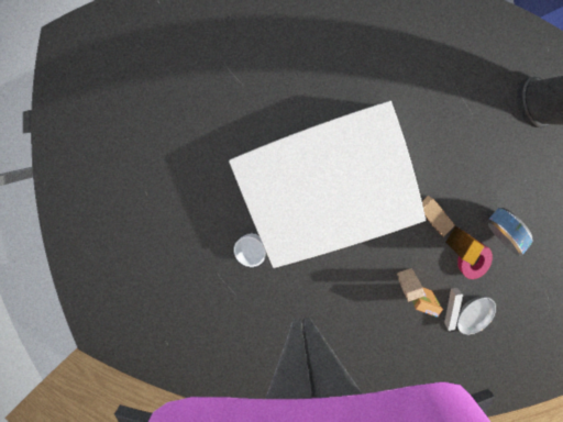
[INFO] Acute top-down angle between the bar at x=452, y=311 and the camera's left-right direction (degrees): 83 degrees
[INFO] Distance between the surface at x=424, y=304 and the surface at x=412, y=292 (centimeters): 4 centimeters
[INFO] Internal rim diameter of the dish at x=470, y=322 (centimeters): 9 centimeters
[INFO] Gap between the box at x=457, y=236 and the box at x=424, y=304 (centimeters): 9 centimeters
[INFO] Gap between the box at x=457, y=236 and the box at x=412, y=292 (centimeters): 7 centimeters
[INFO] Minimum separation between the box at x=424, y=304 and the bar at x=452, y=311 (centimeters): 4 centimeters
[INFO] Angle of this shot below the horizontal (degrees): 72 degrees
